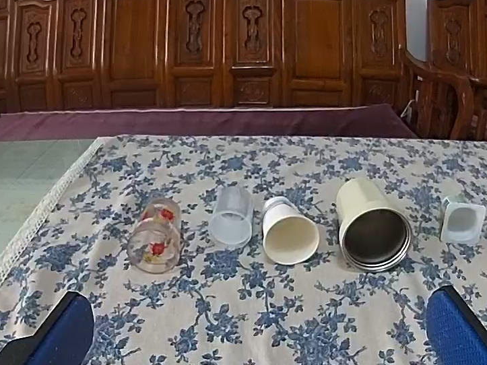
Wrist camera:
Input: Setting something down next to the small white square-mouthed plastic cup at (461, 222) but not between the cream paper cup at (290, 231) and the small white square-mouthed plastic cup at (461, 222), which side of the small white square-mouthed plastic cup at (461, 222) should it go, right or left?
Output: right
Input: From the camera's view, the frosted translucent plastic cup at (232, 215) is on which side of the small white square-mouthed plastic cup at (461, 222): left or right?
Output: left
